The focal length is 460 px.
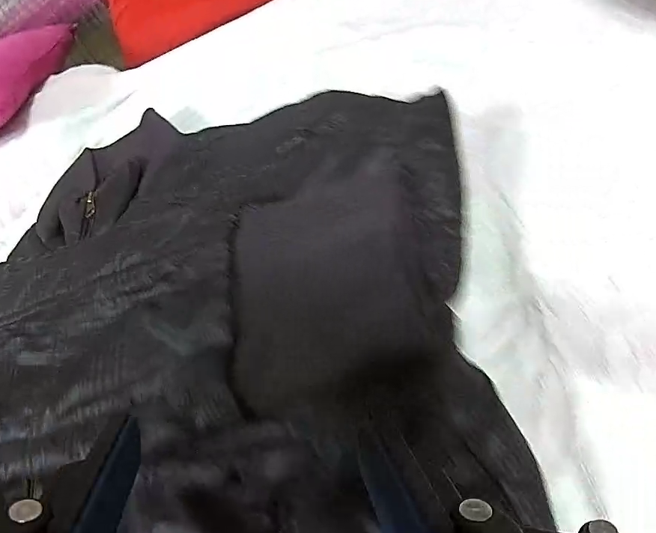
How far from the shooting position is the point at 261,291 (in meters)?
0.195

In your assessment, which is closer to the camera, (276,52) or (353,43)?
(353,43)

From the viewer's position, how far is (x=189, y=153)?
1.096 feet

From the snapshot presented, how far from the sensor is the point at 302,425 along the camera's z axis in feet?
0.560

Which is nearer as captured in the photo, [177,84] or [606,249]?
[606,249]

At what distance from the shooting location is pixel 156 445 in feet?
0.593

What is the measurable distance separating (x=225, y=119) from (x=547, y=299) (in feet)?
1.005

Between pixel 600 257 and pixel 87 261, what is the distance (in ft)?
0.947

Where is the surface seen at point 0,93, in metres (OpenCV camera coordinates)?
(-0.448, -0.259, 0.498)

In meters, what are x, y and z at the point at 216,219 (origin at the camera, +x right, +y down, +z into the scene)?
(-0.057, -0.025, 0.234)

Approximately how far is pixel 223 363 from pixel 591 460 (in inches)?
6.22

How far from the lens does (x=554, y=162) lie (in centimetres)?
23.4

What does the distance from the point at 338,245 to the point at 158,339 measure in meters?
0.092

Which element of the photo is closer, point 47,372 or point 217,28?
point 47,372

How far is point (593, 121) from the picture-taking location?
23.9cm

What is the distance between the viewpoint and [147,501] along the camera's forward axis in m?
0.179

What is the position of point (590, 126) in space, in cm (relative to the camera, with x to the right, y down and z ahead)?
(16.1, -8.5, 23.7)

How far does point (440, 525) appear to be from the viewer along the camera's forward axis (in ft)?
0.235

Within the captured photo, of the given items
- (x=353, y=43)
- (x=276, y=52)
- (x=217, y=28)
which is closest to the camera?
(x=353, y=43)

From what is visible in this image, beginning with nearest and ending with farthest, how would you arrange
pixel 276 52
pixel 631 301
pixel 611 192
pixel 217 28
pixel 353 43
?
pixel 631 301, pixel 611 192, pixel 353 43, pixel 276 52, pixel 217 28

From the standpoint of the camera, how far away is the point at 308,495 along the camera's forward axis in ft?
0.517

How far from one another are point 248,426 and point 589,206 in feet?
0.648

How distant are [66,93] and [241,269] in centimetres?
56.0
